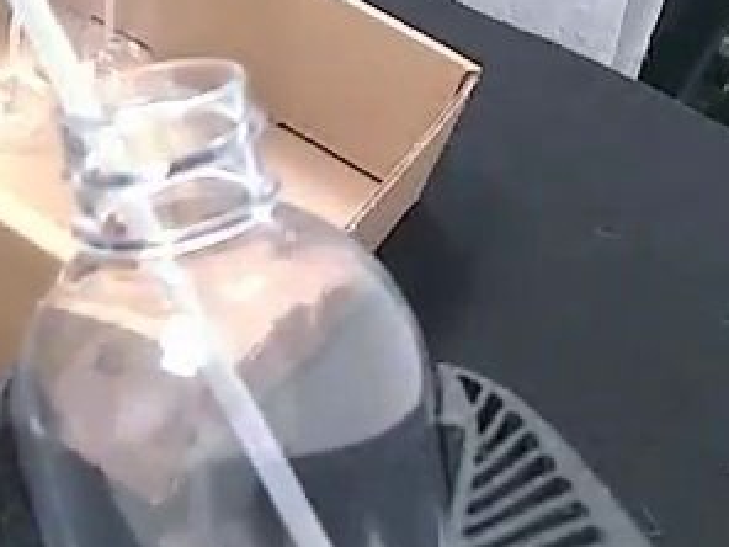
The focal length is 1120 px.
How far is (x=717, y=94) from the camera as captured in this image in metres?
1.275

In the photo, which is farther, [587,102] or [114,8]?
[587,102]

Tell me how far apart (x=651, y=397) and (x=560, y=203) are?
7.4 centimetres

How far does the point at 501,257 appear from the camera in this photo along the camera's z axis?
325mm

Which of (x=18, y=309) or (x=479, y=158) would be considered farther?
(x=479, y=158)

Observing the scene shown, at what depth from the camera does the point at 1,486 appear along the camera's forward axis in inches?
4.49

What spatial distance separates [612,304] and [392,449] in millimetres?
223

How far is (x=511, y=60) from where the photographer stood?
0.405 m

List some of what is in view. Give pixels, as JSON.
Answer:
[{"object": "clear open bottle", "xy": [222, 494]}]

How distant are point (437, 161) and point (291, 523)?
247 millimetres

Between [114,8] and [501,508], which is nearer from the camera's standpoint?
[501,508]

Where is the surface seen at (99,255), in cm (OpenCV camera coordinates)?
(-2.7, -0.2, 11.0)

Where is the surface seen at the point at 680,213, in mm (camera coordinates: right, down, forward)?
(100, -20, 369)

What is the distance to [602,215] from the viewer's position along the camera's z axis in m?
0.355

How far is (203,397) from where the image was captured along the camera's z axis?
0.355 feet

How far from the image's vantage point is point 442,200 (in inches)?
13.21

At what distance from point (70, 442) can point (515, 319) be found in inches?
8.23

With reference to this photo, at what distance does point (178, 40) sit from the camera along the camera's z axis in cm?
34.3
